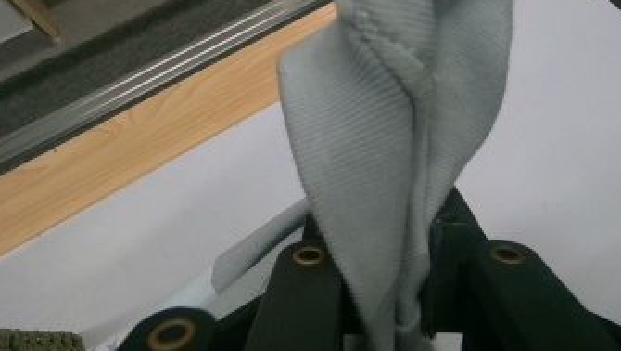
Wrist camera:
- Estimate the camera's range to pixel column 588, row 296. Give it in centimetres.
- 29 centimetres
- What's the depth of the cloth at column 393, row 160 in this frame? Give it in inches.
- 3 inches
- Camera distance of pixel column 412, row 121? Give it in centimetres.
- 7 centimetres
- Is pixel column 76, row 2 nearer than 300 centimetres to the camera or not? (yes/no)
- yes
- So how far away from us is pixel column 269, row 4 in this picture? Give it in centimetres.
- 127 centimetres
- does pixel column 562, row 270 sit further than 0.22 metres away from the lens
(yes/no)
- yes
